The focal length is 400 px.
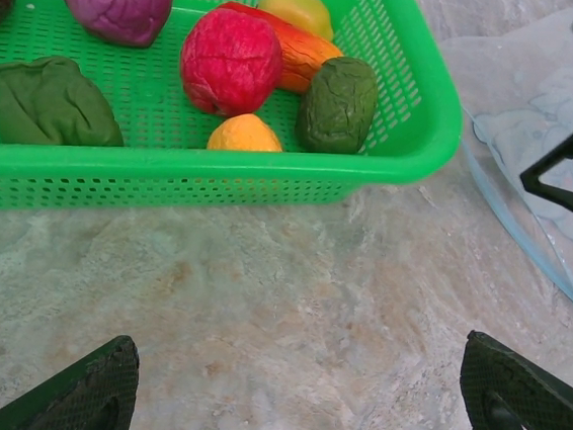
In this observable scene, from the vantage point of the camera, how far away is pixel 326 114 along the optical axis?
27.4 centimetres

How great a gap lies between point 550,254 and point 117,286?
352 mm

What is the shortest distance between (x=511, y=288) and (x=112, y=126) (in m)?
0.314

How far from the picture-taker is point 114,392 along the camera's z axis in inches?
3.30

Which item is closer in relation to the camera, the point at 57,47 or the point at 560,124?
the point at 57,47

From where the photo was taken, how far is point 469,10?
511mm

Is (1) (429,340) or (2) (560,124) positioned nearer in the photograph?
(1) (429,340)

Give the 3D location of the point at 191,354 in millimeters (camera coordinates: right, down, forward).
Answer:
(-55, 81, 231)

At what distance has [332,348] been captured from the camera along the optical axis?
254 mm

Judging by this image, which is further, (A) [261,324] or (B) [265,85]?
(B) [265,85]

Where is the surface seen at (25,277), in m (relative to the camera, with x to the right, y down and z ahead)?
(-0.149, 0.036, 0.227)

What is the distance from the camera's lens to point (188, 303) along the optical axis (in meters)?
0.244

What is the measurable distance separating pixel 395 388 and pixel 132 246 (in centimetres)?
19.1

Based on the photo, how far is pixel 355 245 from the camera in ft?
0.971

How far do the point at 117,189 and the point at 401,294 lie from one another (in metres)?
0.202

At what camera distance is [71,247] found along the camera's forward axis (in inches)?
9.51

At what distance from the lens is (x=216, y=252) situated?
0.264 m

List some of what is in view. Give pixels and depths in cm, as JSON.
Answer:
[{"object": "food", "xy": [231, 60], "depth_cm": 26.1}]
